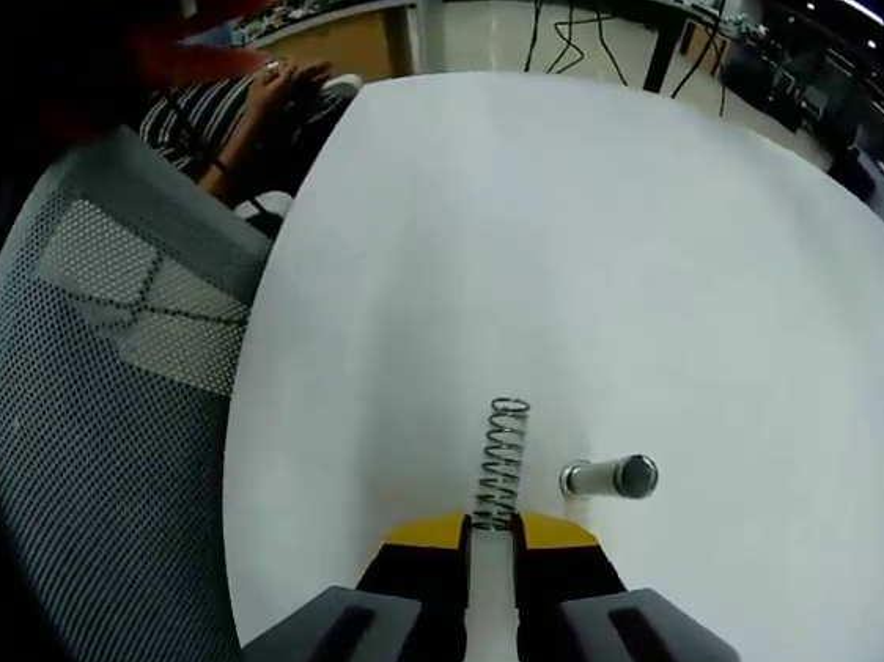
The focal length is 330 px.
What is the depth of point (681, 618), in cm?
4.2
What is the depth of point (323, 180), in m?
0.20
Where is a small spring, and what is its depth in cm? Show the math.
Location: (507, 422)
Endpoints: (483, 461), (522, 467)
Size in pixels = √((522 - 483)² + (467 - 461)²) = 39 px
Actual size ≈ 1.6 cm
Distance from the camera = focal length × actual size / size in pixels = 330 × 1.6 / 39 = 13.5 cm
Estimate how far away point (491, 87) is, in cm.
24.3
